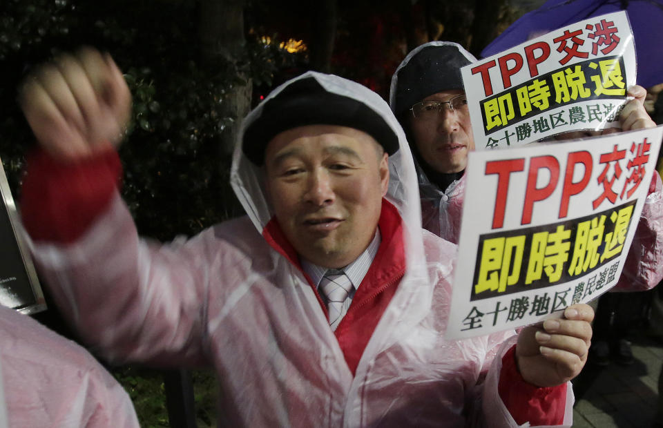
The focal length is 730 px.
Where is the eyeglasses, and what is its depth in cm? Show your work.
Pixel: (438, 107)
Endpoints: (412, 112), (467, 101)
Size in the image = √((467 − 412)² + (112 − 101)²) = 56 px
Actual size ≈ 12.7 cm
Depth = focal length × actual size / size in the image = 730 × 12.7 / 56 = 165.6 cm
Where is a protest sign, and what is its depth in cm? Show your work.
Pixel: (553, 83)
Endpoints: (472, 119), (635, 48)
Size in the image = √((635 − 472)² + (119 − 48)²) = 178 px
Actual size ≈ 33.1 cm
Depth = focal length × actual size / size in the image = 730 × 33.1 / 178 = 135.7 cm
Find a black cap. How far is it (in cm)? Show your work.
Pixel: (313, 113)
Endpoints: (247, 127), (381, 116)
Size in the image = √((381 − 247)² + (127 − 116)²) = 134 px
Actual size ≈ 21.5 cm
Depth = focal length × actual size / size in the image = 730 × 21.5 / 134 = 117.1 cm
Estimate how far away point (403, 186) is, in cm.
128.1
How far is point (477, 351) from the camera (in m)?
1.246
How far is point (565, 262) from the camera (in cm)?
109.7
